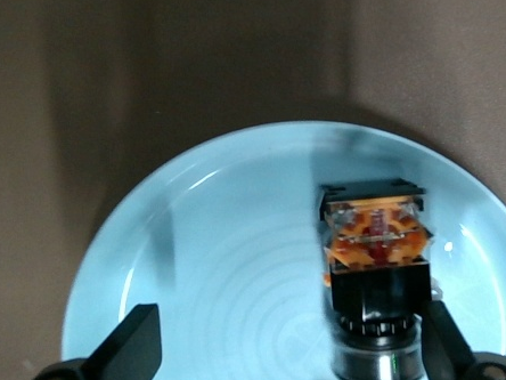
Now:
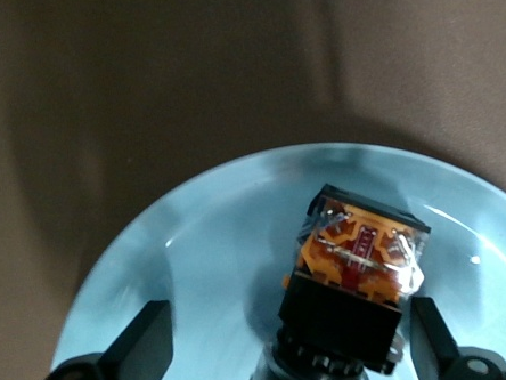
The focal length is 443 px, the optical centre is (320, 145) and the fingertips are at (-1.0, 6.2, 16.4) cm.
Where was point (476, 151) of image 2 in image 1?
[466, 147]
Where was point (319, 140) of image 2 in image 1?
[327, 119]
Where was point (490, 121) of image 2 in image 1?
[482, 122]
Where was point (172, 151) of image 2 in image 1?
[198, 109]
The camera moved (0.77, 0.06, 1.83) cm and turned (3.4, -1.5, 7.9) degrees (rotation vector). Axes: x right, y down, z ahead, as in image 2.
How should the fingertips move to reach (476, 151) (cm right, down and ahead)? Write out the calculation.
Same point in image 1: (466, 147)
Lens distortion: small
Corrected for the turn = (466, 147) rotated by (-3.4, 1.5, -7.9) degrees = (480, 152)
Disparity in x = 480 − 476 = 4 px, too small to triangulate
Estimated depth ≈ 14.5 cm
Right of the camera = (x − centre x) × depth / focal length = (476 − 320) × 14.5 / 443 = 5.1 cm
Down from the camera = (y − centre y) × depth / focal length = (151 − 145) × 14.5 / 443 = 0.2 cm
Offset = (right, down, depth) − fingertips = (5.1, 0.2, 14.5) − (-1.0, 6.2, 16.4) = (6.1, -6.0, -1.9) cm
If I closed now, would that point be between the fingertips? no
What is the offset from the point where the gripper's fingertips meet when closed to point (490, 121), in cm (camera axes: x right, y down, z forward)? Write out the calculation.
Same point in image 1: (482, 122)
Lens distortion: small
Corrected for the turn = (482, 122) rotated by (-3.4, 1.5, -7.9) degrees = (492, 125)
Disparity in y = 125 − 121 = 4 px, too small to triangulate
Estimated depth ≈ 14.4 cm
Right of the camera = (x − centre x) × depth / focal length = (490 − 320) × 14.4 / 443 = 5.5 cm
Down from the camera = (y − centre y) × depth / focal length = (121 − 145) × 14.4 / 443 = -0.8 cm
Offset = (right, down, depth) − fingertips = (5.5, -0.8, 14.4) − (-1.0, 6.2, 16.4) = (6.5, -7.0, -2.0) cm
If I closed now, would that point be between the fingertips? no
